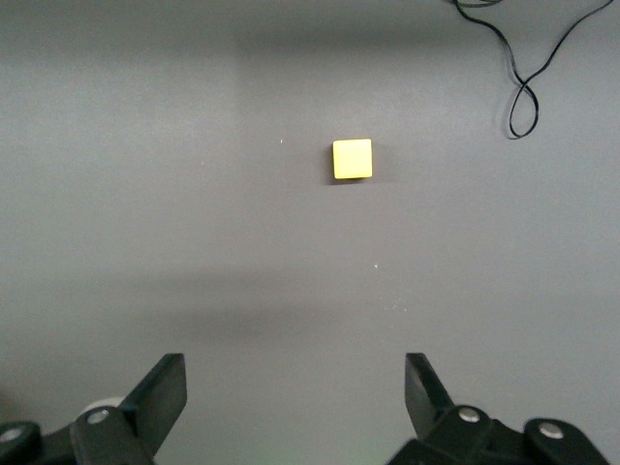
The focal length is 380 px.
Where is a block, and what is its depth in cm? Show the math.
Location: (353, 159)
Edges: (352, 139), (352, 180)
Size in the image = 180 - 139 = 41 px
True size ~ 5.4 cm
Depth = focal length * true size / size in the image = 380 * 5.4 / 41 = 50.0 cm
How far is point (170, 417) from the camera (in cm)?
13.3
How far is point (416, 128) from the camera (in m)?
0.538
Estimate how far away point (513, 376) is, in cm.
60.2
